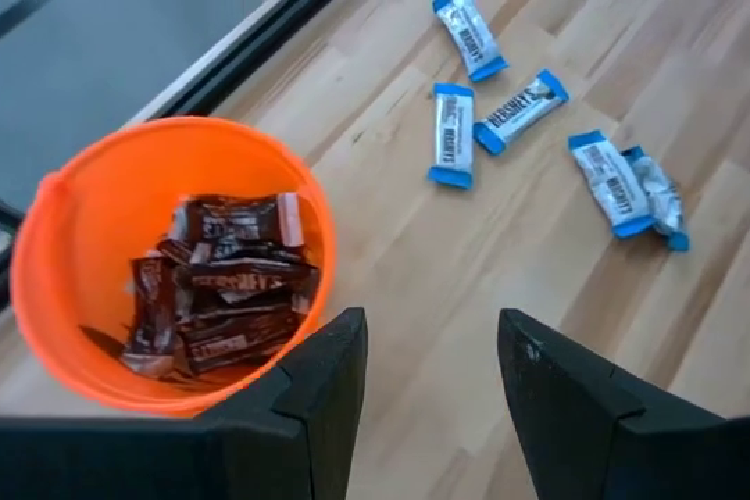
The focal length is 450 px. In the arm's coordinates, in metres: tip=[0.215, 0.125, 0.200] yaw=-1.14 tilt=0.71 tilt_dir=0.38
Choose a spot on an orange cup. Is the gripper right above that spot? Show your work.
Orange cup: at (97, 220)
Where the gripper would land: (398, 390)
Error right in the picture ~ -0.171 m
Error up in the picture ~ 0.084 m
Picture right, in the arm's axes = (cos(yaw), sin(yaw)) = (cos(-1.14), sin(-1.14)) = (0.418, -0.909)
Picture up, in the arm's axes = (-sin(yaw), cos(yaw)) = (0.909, 0.418)
Move = error right * picture right + error up * picture up = -0.171 * (0.418, -0.909) + 0.084 * (0.909, 0.418) = (0.005, 0.191) m
Target = tip + move = (0.215, 0.125) + (0.005, 0.191) = (0.220, 0.316) m
Length of the move = sqrt(0.005**2 + 0.191**2) = 0.191 m
Lined up (within 0.02 m)? 0.191 >= 0.02, so no
